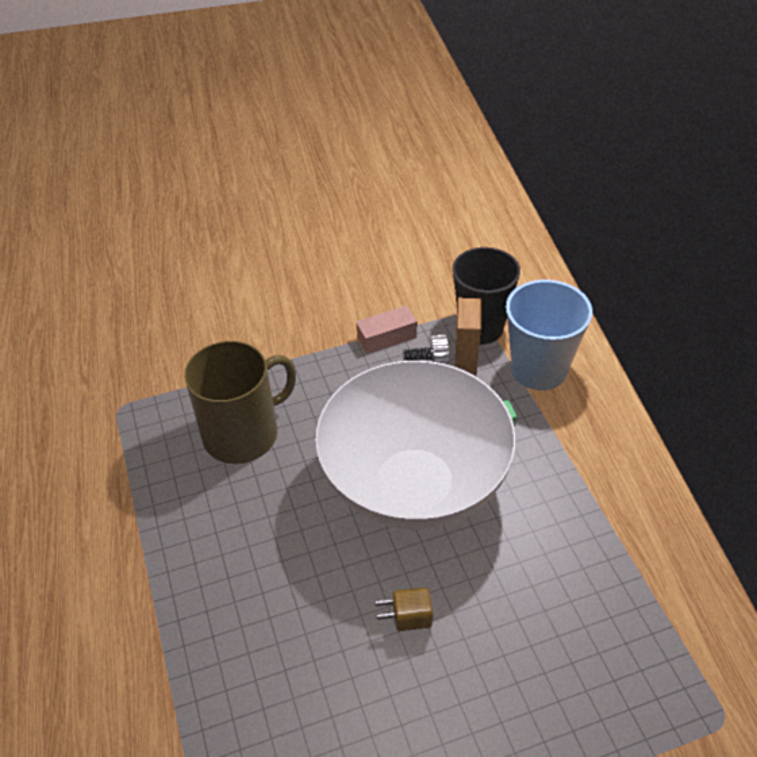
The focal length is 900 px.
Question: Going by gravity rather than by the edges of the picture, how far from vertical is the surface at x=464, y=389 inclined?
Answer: 19°

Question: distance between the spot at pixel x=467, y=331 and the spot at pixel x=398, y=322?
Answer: 109 mm

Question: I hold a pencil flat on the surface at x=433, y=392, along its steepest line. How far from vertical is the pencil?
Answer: 32°

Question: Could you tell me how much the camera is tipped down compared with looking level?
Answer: 49°

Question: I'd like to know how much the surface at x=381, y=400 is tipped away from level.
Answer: 55°

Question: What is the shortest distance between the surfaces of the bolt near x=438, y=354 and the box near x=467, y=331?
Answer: 7 mm

